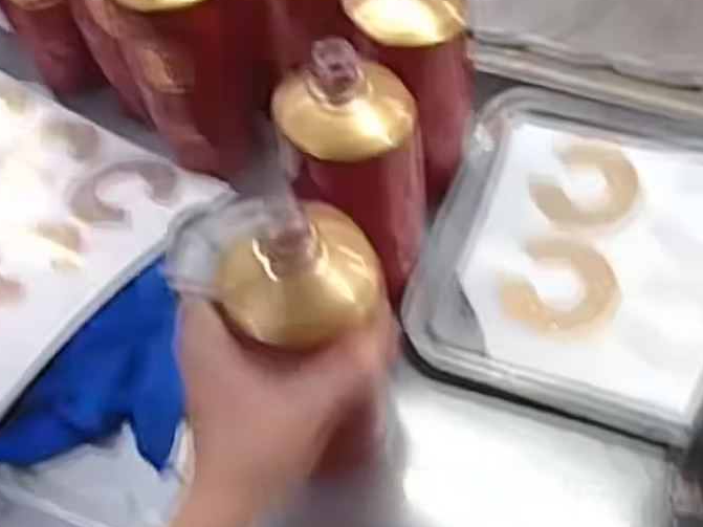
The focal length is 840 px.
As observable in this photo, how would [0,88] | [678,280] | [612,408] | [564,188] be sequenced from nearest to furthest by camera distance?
[612,408], [678,280], [564,188], [0,88]

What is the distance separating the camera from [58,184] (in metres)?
0.712

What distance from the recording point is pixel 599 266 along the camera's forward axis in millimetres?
598

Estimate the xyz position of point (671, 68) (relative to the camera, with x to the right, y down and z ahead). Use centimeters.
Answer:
(27.0, -16.5, 67.8)

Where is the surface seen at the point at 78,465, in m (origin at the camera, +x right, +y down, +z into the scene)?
(-0.173, 0.130, 0.568)

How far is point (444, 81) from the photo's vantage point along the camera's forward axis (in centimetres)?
57.1

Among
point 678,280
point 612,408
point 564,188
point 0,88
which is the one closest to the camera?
point 612,408

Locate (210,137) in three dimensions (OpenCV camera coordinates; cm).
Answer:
(-10.7, -9.7, 66.4)

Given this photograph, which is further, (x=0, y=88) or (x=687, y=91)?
(x=0, y=88)

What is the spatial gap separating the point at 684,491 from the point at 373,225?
0.823ft

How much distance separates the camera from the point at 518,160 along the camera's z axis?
2.142 feet

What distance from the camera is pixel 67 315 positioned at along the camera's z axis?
1.974 feet

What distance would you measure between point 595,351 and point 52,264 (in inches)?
15.41

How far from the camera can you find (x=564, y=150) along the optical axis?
65.6 cm

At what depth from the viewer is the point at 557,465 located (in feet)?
2.158

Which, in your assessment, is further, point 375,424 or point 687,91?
point 687,91

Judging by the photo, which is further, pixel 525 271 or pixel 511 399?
pixel 525 271

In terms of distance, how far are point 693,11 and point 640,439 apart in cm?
40.9

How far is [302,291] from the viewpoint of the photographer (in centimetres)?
40.7

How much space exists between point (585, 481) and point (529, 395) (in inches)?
6.25

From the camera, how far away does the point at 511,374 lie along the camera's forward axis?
54.7 centimetres

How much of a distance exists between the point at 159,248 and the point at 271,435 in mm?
272

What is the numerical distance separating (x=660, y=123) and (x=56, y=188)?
49.3cm
